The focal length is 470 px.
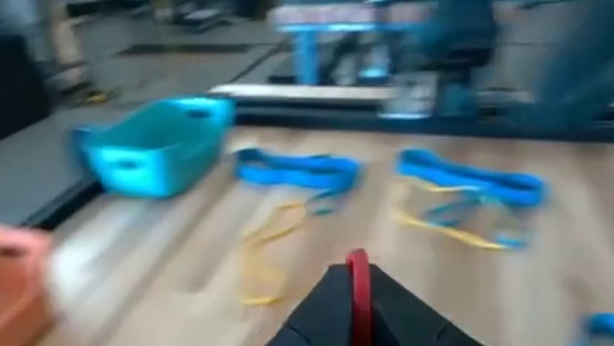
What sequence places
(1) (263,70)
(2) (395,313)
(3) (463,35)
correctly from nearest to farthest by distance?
(2) (395,313) → (3) (463,35) → (1) (263,70)

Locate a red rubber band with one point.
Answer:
[357, 290]

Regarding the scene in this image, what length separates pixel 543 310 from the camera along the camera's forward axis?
12.43 inches

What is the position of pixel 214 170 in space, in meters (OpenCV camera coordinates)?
(-0.107, -0.002, 0.546)

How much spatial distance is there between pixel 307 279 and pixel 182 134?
0.313m

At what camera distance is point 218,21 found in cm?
547.2

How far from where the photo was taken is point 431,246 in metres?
0.391

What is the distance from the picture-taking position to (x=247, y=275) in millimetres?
373

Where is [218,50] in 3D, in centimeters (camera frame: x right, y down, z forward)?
(-84.7, -116.7, 460.1)

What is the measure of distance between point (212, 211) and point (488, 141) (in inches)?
13.24

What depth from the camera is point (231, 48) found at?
181.02 inches

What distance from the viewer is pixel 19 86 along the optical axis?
10.441 feet

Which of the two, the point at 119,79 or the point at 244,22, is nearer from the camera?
the point at 119,79

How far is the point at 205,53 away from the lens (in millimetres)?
4528

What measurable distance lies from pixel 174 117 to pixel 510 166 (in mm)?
402

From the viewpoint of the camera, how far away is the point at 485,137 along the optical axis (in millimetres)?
575

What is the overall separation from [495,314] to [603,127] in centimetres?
33.8

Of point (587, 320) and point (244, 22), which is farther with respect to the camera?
point (244, 22)
